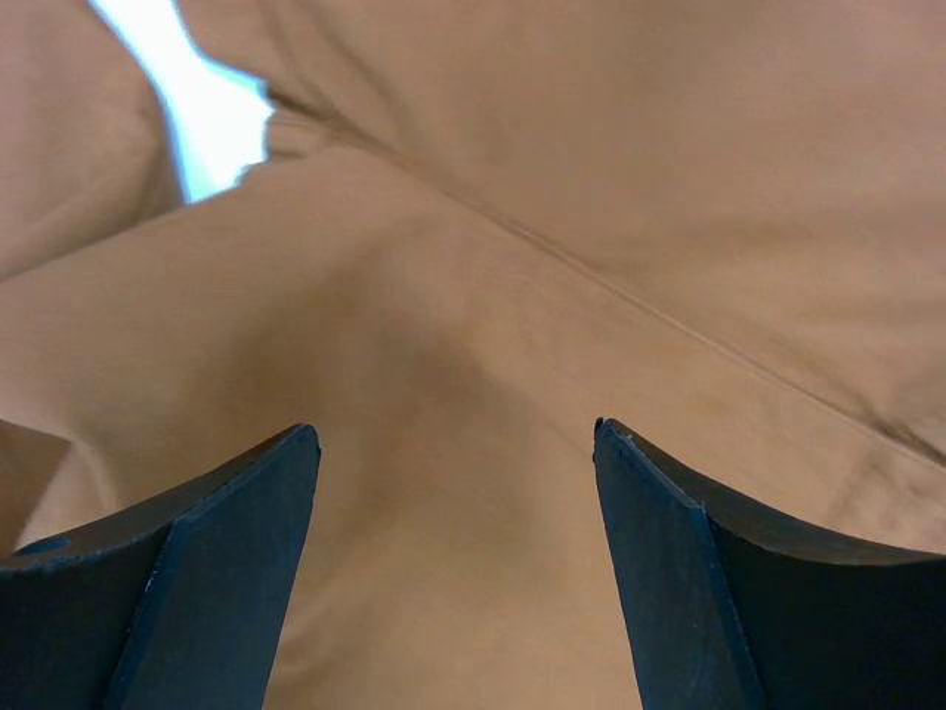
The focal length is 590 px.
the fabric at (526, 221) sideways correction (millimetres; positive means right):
23
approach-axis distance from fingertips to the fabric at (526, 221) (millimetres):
84
